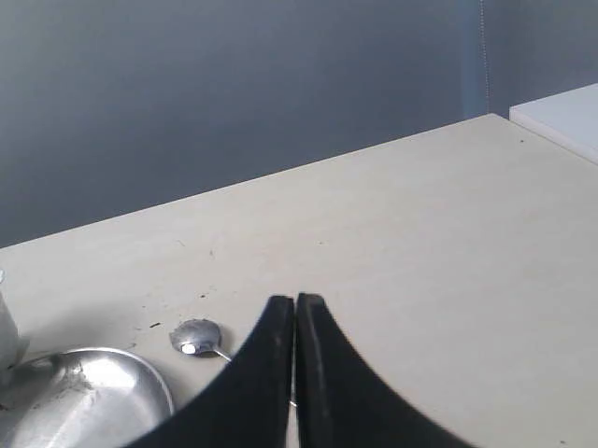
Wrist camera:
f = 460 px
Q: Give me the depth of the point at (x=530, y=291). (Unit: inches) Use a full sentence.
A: From where the picture was taken, the point at (x=530, y=291) is about 14.8 in away.
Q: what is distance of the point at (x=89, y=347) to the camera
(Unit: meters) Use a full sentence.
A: The range from the camera to the point at (x=89, y=347) is 0.420 m.
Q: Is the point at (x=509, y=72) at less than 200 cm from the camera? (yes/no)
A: Yes
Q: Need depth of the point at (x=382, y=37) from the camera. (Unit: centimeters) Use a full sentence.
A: Measured from the camera, the point at (x=382, y=37) is 85.8 cm away.
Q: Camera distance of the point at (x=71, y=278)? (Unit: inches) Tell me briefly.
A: The depth of the point at (x=71, y=278) is 22.2 in.
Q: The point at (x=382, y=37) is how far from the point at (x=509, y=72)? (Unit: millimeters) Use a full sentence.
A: In the real scene, the point at (x=509, y=72) and the point at (x=382, y=37) are separated by 251 mm, point to point.
